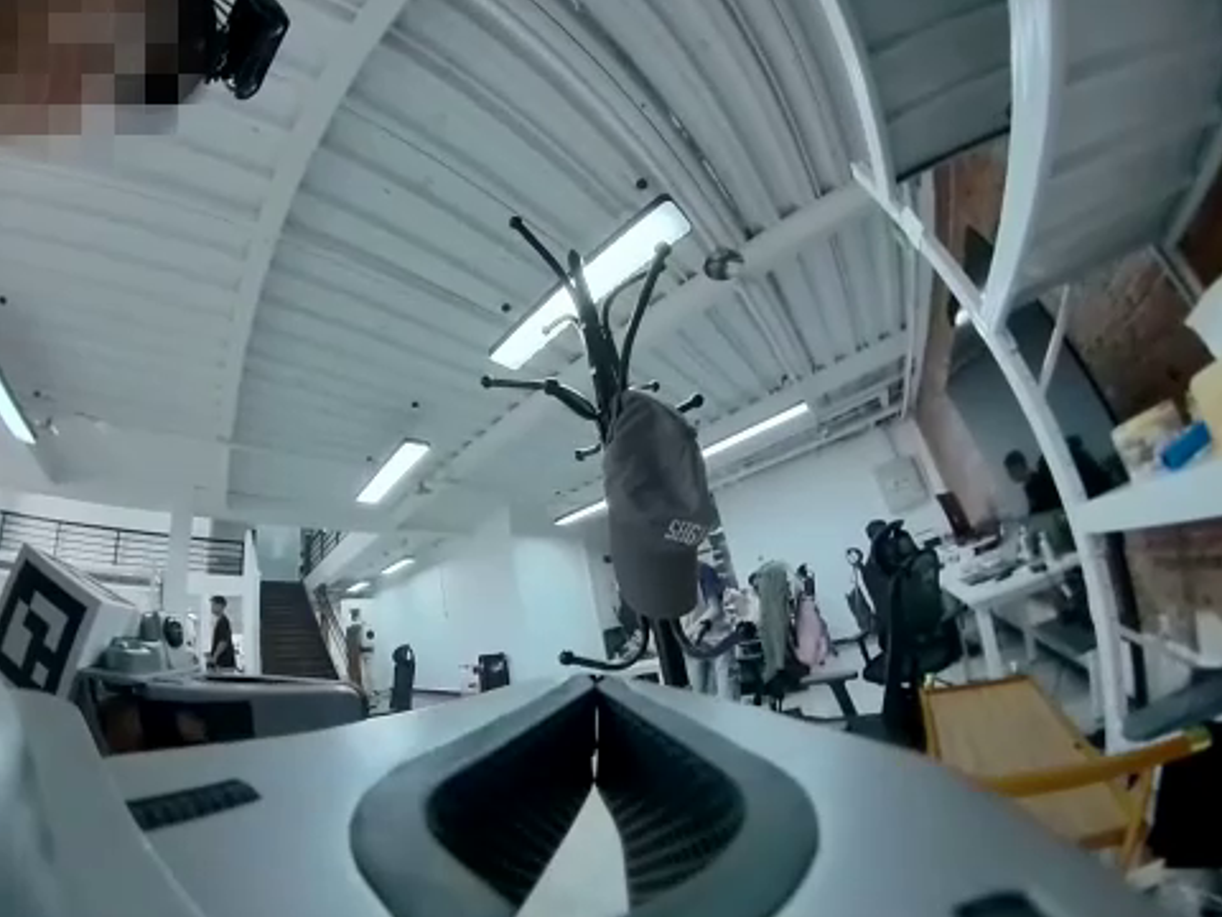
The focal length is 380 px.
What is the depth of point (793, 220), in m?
1.748
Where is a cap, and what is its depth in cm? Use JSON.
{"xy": [660, 508], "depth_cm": 40.8}
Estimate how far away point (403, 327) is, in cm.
213.1
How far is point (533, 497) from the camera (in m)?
4.557
